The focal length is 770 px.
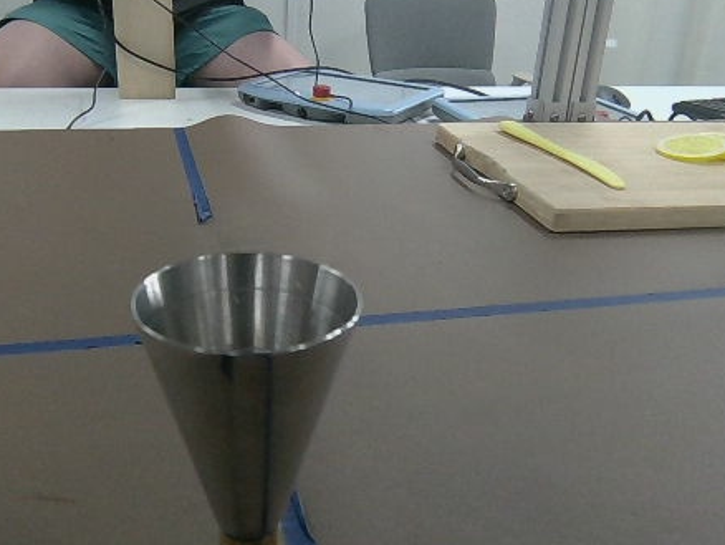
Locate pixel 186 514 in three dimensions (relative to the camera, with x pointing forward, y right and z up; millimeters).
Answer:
(265, -61, -84)

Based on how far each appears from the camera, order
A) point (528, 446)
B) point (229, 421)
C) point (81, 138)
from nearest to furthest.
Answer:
point (229, 421) → point (528, 446) → point (81, 138)

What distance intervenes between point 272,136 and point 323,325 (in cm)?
56.8

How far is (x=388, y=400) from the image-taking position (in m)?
0.338

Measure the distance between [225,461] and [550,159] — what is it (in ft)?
1.744

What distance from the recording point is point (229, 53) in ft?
5.000

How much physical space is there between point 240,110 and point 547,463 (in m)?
1.055

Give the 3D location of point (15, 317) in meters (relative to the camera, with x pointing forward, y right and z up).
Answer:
(0.382, -0.175, -0.023)

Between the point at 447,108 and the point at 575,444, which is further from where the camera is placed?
the point at 447,108

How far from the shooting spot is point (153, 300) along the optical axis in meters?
0.163

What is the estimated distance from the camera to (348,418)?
324 mm

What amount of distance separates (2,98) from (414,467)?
3.830 feet

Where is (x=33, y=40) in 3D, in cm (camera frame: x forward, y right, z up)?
(138.3, -60.2, 42.5)

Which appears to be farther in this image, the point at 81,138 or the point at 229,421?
the point at 81,138

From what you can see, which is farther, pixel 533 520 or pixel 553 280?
pixel 553 280

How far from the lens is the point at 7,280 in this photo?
417 mm

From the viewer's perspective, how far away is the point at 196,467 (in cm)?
16.7

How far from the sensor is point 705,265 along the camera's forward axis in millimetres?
501

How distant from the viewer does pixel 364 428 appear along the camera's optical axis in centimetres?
31.9

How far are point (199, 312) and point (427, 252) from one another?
33.1 centimetres

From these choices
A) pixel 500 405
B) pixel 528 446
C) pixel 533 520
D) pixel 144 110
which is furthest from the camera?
pixel 144 110

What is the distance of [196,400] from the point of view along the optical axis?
0.483ft

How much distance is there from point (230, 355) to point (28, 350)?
256 mm
